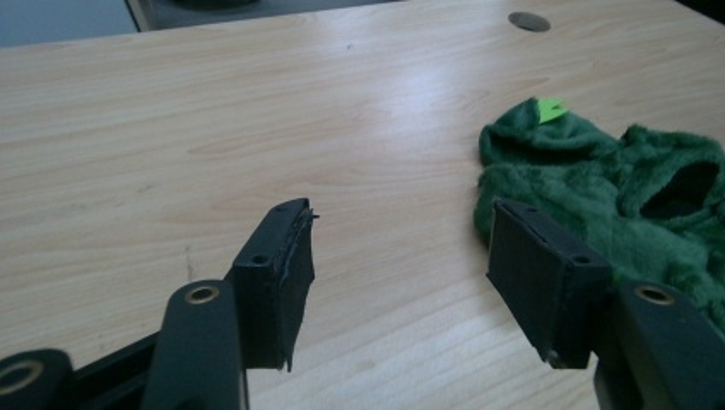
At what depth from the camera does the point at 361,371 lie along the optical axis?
0.176 meters

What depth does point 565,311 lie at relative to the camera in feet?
0.229

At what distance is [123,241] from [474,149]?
24.2 centimetres

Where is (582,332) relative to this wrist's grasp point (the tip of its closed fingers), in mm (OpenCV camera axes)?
(32, 18, -42)

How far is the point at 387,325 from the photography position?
7.54 inches

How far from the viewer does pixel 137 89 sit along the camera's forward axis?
0.297 meters

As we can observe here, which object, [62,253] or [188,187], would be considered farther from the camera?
[188,187]

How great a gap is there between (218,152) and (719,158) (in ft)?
1.063

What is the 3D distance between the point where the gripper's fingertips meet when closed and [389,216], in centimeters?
12.3

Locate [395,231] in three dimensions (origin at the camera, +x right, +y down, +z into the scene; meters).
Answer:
(0.022, 0.017, 0.229)

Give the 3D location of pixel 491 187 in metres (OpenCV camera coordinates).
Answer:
(0.083, -0.011, 0.234)

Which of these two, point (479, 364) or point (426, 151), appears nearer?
point (479, 364)

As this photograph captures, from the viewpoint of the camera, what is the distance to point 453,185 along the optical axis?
0.257m

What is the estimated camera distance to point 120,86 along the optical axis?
0.298m

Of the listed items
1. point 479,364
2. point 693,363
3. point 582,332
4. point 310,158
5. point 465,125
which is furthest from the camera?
point 465,125

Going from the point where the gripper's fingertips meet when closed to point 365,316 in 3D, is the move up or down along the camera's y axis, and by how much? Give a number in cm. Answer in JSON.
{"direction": "down", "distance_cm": 5.2}

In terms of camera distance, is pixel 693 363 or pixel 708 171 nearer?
pixel 693 363

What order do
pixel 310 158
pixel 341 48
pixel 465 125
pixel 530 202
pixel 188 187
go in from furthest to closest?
pixel 341 48
pixel 465 125
pixel 310 158
pixel 188 187
pixel 530 202

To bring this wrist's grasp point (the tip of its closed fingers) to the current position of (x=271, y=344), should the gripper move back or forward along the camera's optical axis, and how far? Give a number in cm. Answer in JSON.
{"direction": "back", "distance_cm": 4.3}

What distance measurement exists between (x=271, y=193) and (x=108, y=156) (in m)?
0.117

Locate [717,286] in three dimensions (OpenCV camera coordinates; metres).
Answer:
(0.180, 0.041, 0.186)

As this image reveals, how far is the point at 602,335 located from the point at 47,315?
0.232 meters

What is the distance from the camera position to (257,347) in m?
0.070

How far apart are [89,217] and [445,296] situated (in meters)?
0.213

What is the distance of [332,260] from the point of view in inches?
8.37

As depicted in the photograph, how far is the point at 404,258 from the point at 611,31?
16.29 inches

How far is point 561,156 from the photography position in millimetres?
268
